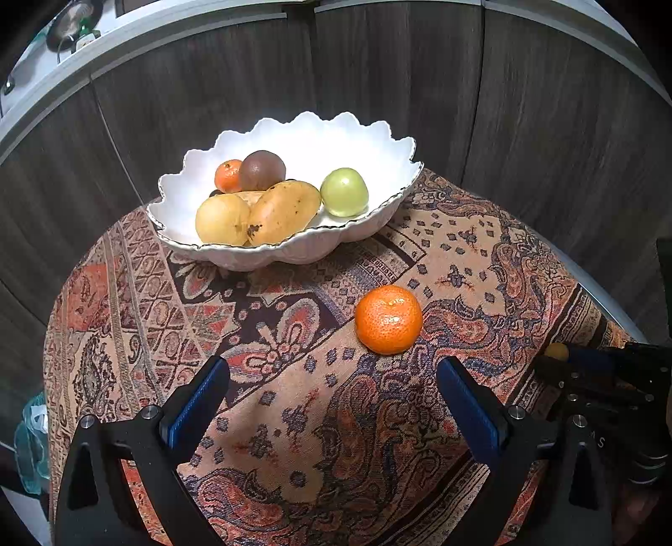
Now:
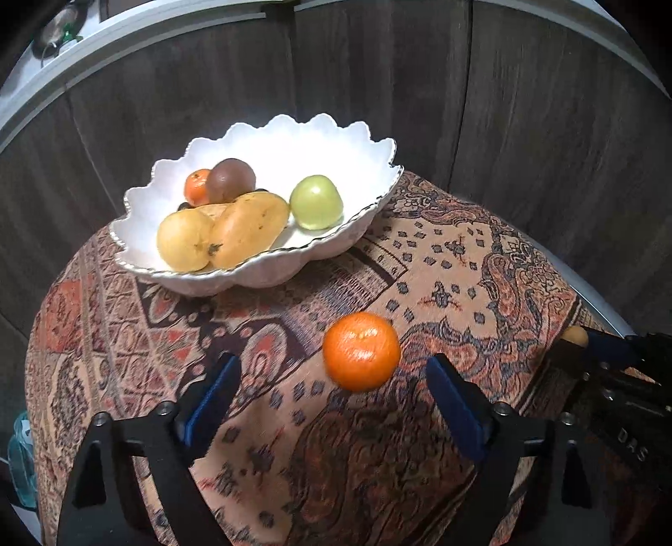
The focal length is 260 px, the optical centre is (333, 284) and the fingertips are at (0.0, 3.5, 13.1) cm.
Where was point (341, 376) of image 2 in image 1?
[371, 340]
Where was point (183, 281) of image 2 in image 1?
[231, 254]
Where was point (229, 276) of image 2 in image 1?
[274, 251]
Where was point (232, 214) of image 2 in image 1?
[271, 200]
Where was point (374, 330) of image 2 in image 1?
[402, 299]
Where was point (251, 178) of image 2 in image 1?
[282, 169]
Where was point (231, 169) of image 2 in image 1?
[263, 160]
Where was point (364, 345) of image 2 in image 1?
[393, 311]
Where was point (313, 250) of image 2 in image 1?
[349, 230]
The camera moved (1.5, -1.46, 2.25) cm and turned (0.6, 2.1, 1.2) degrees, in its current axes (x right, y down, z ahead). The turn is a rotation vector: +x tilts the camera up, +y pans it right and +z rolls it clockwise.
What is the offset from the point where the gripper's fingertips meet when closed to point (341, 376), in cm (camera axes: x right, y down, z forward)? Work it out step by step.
Match in image 1: (371, 340)
Lens distortion: too large to triangulate
Depth by eye ≈ 13.3 cm
Right of the camera ≈ 0.4 cm
Down from the camera ≈ 4.9 cm
Offset = (right, down, depth) − fingertips = (0.4, 4.9, 13.3) − (0.0, 3.5, 13.1) = (0.4, 1.4, 0.2) cm
Between the fingers? maybe
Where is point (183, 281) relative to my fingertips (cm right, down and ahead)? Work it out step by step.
Match in image 1: (231, 254)
Lens distortion: too large to triangulate
Depth by eye ≈ 13.3 cm
Right of the camera ≈ -8.7 cm
Down from the camera ≈ -0.2 cm
Offset = (right, down, depth) − fingertips = (-8.7, -0.2, 13.3) − (0.0, 3.5, 13.1) = (-8.7, -3.7, 0.2) cm
Between the fingers? no
